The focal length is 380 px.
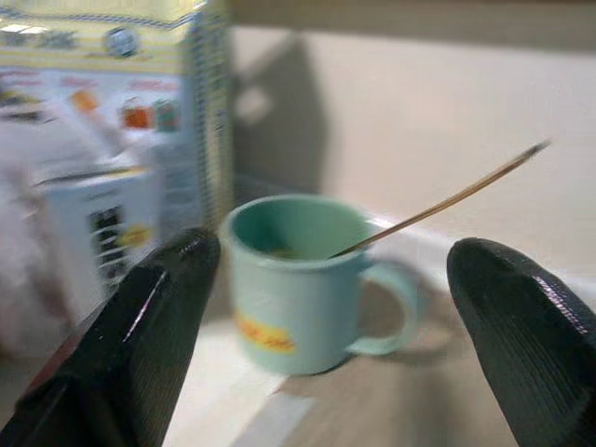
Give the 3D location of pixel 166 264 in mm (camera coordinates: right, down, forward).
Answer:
(-28, 8, 78)

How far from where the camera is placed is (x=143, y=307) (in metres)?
0.07

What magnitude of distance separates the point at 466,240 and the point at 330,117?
0.24 meters

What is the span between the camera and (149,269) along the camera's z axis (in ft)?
0.25

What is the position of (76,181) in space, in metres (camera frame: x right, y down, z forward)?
(-0.102, -0.021, 0.170)

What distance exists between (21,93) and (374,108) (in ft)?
0.77

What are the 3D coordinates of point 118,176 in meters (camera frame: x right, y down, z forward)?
(-0.087, -0.024, 0.179)

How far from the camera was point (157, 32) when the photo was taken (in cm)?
22.0

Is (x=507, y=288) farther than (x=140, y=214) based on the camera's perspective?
No

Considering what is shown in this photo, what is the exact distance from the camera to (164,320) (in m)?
0.07

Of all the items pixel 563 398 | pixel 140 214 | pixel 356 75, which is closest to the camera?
pixel 563 398

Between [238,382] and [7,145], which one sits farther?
[238,382]

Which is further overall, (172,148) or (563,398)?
(172,148)

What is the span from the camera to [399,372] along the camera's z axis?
0.747 feet

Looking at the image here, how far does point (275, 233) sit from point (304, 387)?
95 mm

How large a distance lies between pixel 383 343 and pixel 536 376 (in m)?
0.15

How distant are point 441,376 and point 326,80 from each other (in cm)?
23.1

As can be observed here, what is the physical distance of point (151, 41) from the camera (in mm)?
219

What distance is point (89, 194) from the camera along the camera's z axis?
169mm

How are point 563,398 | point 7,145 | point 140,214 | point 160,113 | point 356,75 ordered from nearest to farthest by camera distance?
1. point 563,398
2. point 7,145
3. point 140,214
4. point 160,113
5. point 356,75

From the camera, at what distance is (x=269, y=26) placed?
0.31 m

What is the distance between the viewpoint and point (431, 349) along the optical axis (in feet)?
0.80

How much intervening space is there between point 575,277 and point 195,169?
275 millimetres
